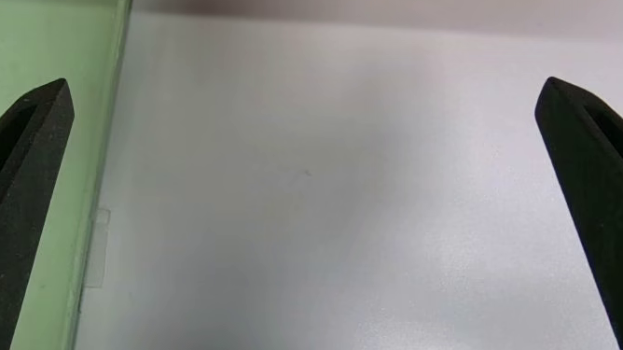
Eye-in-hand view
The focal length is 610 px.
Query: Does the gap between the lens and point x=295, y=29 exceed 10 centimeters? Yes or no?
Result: Yes
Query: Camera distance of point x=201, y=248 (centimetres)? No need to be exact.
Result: 24 centimeters
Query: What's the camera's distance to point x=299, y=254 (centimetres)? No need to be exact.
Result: 24 centimeters
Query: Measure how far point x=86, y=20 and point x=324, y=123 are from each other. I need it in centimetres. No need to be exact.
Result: 11 centimeters
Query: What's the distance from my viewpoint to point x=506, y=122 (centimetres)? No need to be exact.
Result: 24 centimeters
